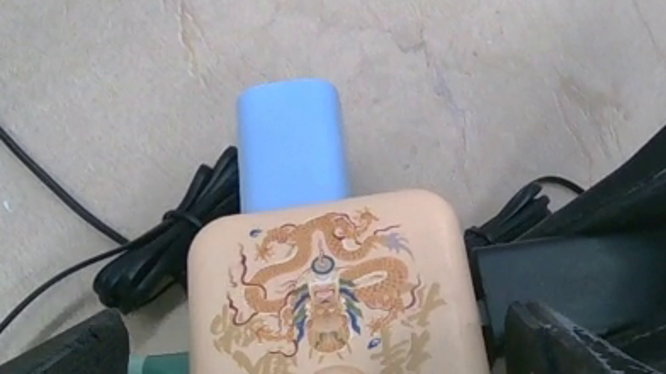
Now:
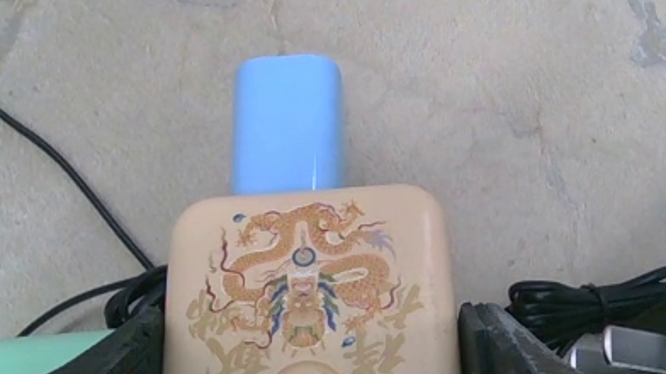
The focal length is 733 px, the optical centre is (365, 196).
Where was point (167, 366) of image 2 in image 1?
moved
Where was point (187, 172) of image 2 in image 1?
[81, 92]
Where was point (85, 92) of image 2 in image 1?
out of view
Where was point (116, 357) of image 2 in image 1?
on the gripper
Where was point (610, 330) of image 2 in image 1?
moved
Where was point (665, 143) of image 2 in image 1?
[540, 55]
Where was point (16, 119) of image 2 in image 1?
out of view
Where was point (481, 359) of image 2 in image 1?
on the gripper
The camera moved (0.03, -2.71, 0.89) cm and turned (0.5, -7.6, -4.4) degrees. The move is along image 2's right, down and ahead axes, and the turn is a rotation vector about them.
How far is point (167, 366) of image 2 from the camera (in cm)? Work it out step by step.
Match in image 1: it moved, so can't triangulate
Depth by eye ≈ 13.6 cm
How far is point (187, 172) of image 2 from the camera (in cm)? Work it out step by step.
Match in image 1: (81, 92)
Lens distortion: small
Corrected for the turn = (81, 92) rotated by (-0.5, 7.6, 4.4) degrees = (196, 86)
Shift in y = 86 − 172 = -86 px
Pixels from centre = 86 − 196 = -110 px
Depth = (focal length × move down − pixels from centre × move ahead) / shift = (733 × (-2.71) − (-110) × 0.89) / (-86) = (-1986.43 − (-97.9)) / (-86) = -1888.53 / (-86) = 22.0 cm
